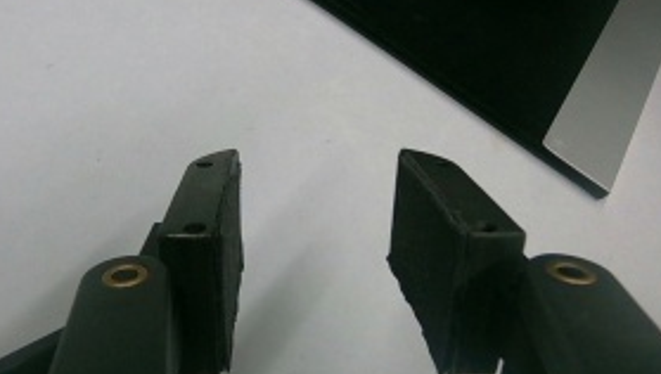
Measured in 3D, the distance from the point at x=496, y=48 to the point at x=475, y=197 is 13.9 cm.
Of the point at x=22, y=155 and the point at x=496, y=48, the one nearer the lens is the point at x=22, y=155.
The 3D distance between the point at x=247, y=185 and the point at x=150, y=8 comes to 7.5 cm.
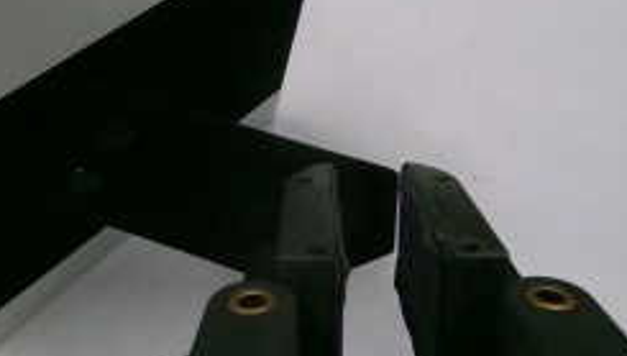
Measured in 3D, the distance from the point at x=188, y=55 to the point at x=57, y=44 is 5.1 cm.
Of the point at x=57, y=44 and the point at x=441, y=288, the one nearer the lens is the point at x=441, y=288.
The 3D distance between the point at x=154, y=60 and the point at x=441, y=288 comes to 12.1 cm.
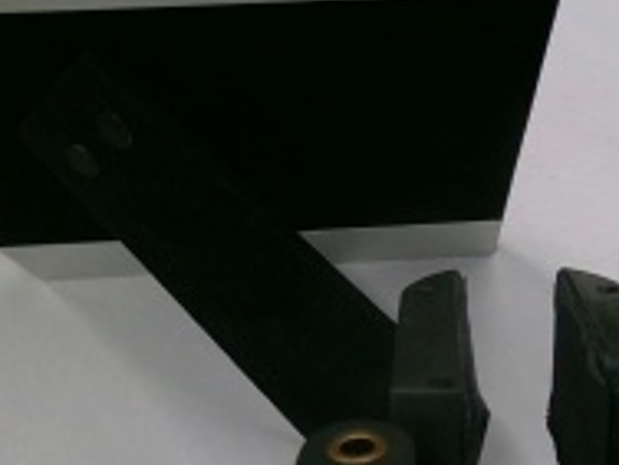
Measured in 3D, the distance from the point at x=139, y=80 to the point at x=334, y=179 is 5.8 cm.
Of the point at x=432, y=242 and the point at x=334, y=179, the one nearer the lens is the point at x=334, y=179.
The 3D distance between the point at x=116, y=153 and the point at x=110, y=367 comes to 8.9 cm.
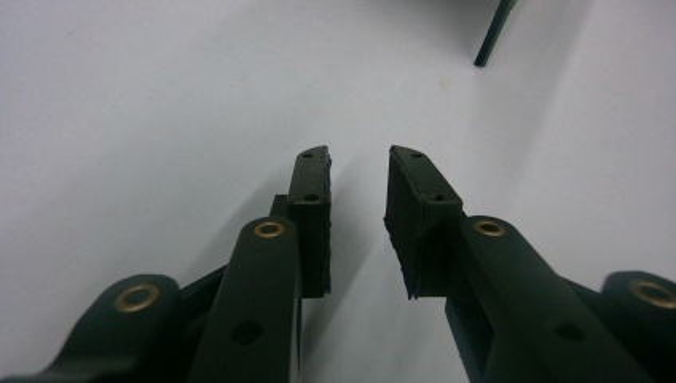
Measured in 3D, the distance from the point at x=225, y=169 to the point at x=18, y=32 is 8.9 cm.
Of the point at x=582, y=147 and the point at x=107, y=58, the one nearer the lens is the point at x=107, y=58.
The 3D distance between the point at x=461, y=53 and the point at x=467, y=235 comes to 13.6 cm.
